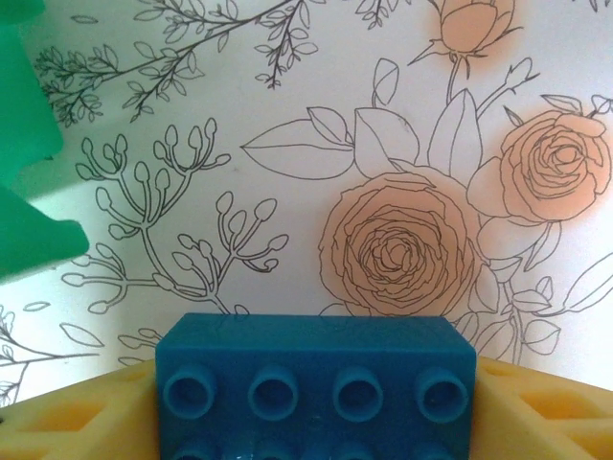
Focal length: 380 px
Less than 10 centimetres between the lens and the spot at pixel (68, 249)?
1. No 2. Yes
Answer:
2
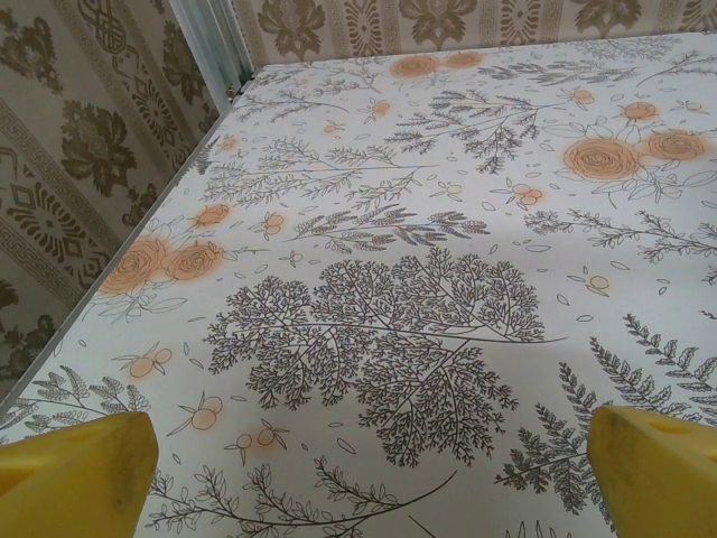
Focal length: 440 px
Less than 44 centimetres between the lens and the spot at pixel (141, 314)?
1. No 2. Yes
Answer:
2
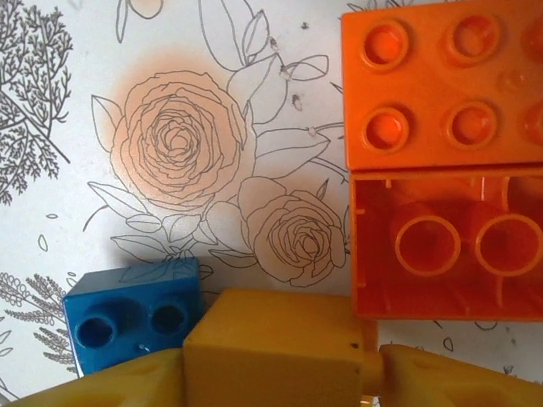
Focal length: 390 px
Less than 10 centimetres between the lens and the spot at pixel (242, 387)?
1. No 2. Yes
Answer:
2
